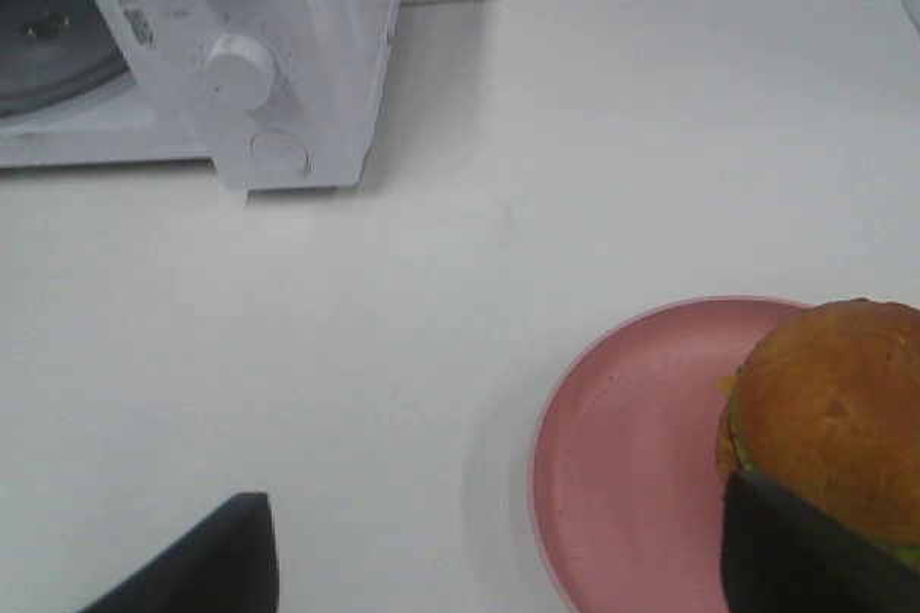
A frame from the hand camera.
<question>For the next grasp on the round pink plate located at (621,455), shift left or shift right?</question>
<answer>right</answer>
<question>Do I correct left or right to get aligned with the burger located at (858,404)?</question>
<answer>right</answer>
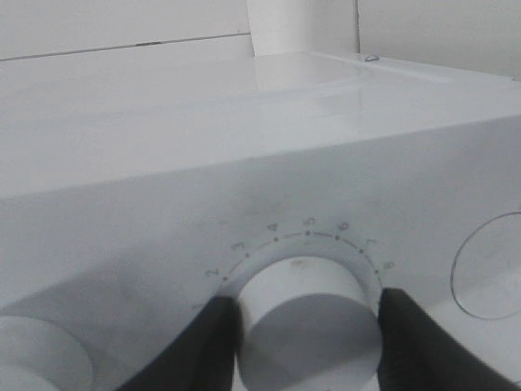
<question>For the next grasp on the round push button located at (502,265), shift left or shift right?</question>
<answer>right</answer>
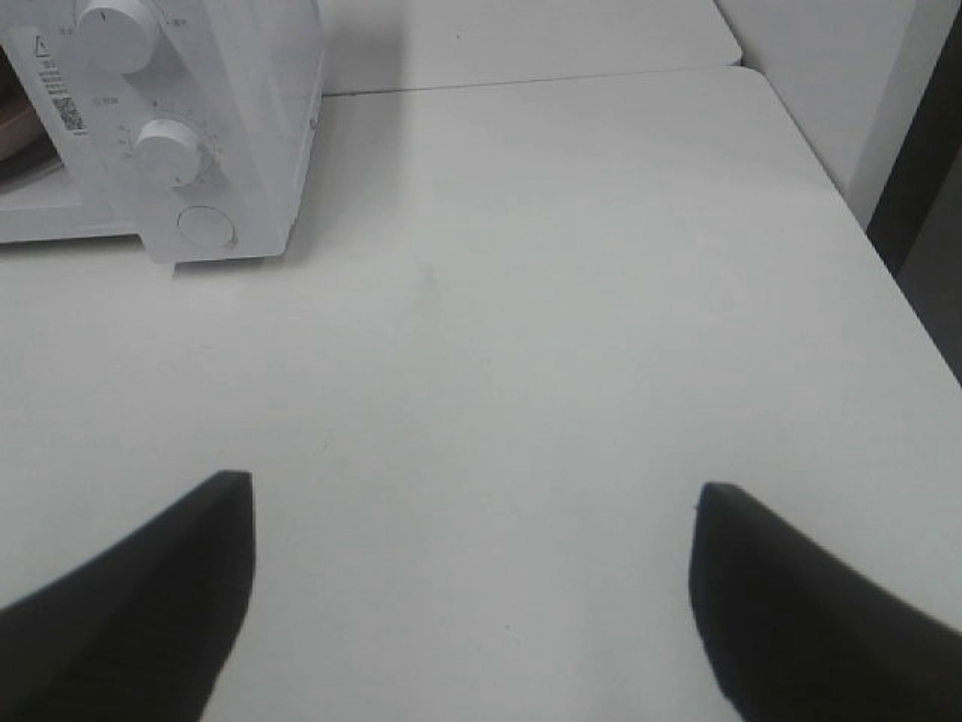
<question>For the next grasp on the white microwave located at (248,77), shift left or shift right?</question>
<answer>left</answer>
